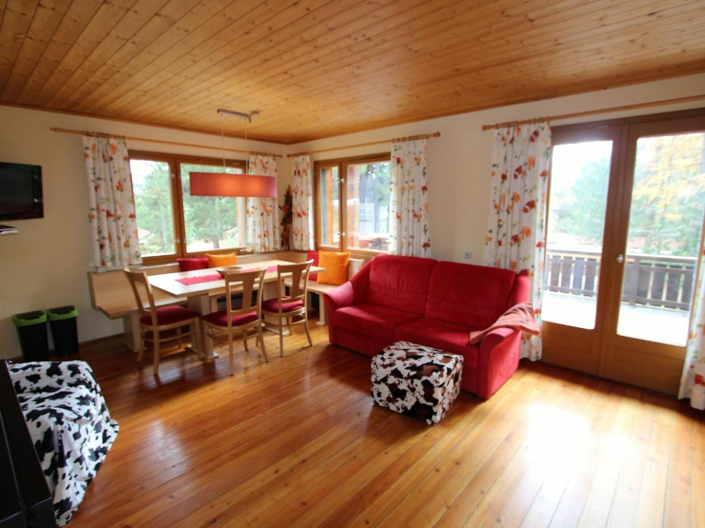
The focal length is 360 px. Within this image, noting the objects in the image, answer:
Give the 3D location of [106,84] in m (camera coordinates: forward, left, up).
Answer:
(2.99, 2.05, 1.50)

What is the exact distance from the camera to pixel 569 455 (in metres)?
2.29

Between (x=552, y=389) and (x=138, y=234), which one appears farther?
(x=138, y=234)

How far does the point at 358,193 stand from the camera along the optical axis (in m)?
5.15

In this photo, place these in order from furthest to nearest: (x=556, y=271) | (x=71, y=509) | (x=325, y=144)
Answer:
(x=325, y=144), (x=556, y=271), (x=71, y=509)

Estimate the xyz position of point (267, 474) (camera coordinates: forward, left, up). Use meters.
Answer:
(2.14, 0.51, -1.26)

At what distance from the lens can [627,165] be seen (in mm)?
3053

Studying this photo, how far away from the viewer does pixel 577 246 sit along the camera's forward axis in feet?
11.2

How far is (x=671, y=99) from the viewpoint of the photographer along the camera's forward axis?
9.09ft

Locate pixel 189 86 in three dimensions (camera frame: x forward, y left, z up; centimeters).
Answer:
(303, 137, 150)

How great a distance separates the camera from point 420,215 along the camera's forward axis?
4.23 metres

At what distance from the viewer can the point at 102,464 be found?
2.23m

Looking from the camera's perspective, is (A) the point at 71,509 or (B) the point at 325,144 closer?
(A) the point at 71,509

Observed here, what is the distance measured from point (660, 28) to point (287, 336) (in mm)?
4138

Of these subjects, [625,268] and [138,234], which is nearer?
[625,268]

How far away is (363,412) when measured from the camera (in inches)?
110

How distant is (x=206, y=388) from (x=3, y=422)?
2.25 meters

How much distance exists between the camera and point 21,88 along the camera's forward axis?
10.1 feet

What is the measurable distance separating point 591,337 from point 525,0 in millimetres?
2888

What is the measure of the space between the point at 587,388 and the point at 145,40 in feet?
13.9

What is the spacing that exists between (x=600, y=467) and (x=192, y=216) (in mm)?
4958

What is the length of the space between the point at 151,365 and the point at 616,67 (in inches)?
188

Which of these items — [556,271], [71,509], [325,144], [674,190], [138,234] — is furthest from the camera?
[325,144]
